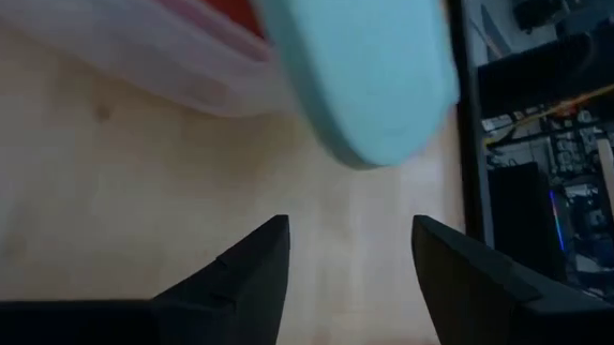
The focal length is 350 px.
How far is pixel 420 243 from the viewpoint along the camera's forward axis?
97 millimetres

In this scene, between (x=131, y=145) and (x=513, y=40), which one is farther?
(x=513, y=40)

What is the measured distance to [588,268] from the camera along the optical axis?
6.795ft

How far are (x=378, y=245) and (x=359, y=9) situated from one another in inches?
6.30

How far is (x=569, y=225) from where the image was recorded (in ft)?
7.337

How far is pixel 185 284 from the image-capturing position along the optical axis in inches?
2.54

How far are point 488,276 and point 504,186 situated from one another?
78.02 inches

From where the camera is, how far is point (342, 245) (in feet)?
0.664

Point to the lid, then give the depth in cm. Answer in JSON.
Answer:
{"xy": [363, 62], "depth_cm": 10.8}

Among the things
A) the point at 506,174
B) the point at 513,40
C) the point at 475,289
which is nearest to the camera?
the point at 475,289

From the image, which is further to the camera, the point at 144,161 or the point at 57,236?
the point at 144,161

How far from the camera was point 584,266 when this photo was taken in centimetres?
208.9

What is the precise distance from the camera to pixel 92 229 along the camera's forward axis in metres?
0.115

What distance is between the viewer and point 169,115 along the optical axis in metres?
0.141

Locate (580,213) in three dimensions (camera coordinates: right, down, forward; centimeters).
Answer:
(182.2, 27.6, 224.0)

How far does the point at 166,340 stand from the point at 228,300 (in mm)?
21

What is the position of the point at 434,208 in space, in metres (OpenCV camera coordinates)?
(0.111, 0.031, 0.298)

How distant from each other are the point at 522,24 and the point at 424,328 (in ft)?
17.588
